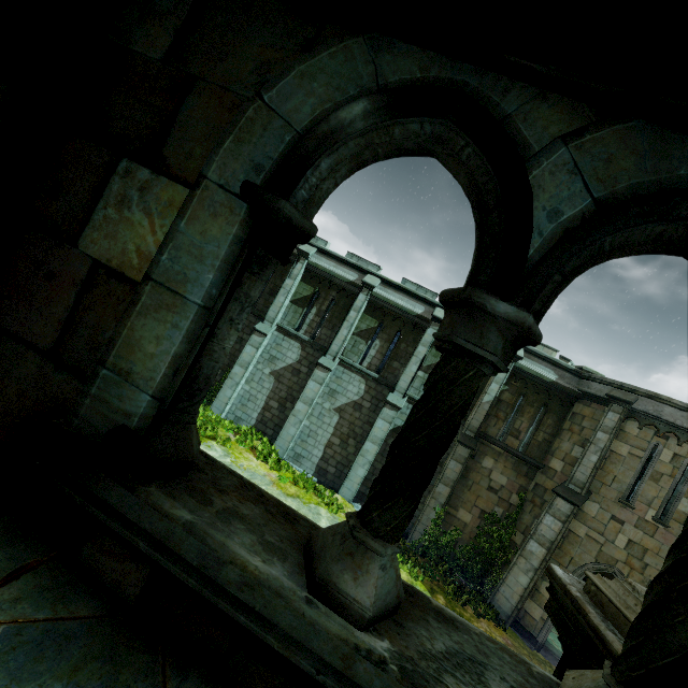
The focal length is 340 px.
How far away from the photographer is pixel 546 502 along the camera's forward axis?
14367mm

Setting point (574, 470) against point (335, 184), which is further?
point (574, 470)

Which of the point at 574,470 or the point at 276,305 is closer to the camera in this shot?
the point at 574,470

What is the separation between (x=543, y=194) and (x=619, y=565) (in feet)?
54.8

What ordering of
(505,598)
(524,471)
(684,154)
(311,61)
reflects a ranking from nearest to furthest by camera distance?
(684,154) → (311,61) → (505,598) → (524,471)

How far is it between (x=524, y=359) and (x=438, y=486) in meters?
6.95

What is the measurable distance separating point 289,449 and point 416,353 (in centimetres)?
767

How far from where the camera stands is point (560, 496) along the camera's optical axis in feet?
44.5

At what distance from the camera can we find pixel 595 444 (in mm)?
13688

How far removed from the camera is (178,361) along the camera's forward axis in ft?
4.21

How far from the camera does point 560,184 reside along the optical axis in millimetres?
1114

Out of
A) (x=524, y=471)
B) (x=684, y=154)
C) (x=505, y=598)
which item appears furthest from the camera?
(x=524, y=471)

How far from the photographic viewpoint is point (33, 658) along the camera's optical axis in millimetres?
971

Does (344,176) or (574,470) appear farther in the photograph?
(574,470)

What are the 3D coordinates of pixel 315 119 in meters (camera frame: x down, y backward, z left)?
(-0.83, -1.28, 0.11)

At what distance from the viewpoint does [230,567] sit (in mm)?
1115

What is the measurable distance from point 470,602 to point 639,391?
33.8 ft

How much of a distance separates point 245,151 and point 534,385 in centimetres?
1723

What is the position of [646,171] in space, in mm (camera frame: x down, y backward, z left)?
(-541, -1078, -948)

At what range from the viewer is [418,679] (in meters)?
1.02

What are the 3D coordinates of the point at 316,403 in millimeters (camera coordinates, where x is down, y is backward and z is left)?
(2929, -16891, 1346)

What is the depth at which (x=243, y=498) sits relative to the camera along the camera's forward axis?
1457 mm

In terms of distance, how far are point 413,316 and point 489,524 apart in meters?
9.85
